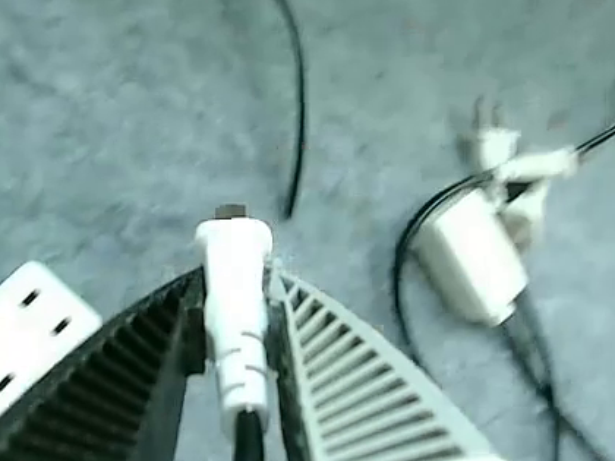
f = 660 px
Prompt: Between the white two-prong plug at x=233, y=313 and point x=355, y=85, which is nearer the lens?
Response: The white two-prong plug at x=233, y=313.

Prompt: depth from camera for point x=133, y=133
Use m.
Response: About 0.227 m.

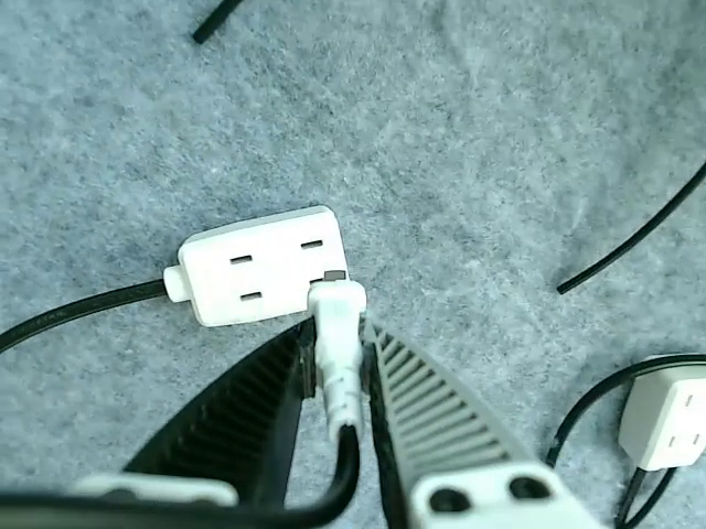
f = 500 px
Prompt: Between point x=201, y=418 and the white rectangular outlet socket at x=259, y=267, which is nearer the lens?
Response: Point x=201, y=418.

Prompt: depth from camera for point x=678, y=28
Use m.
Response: About 0.166 m.

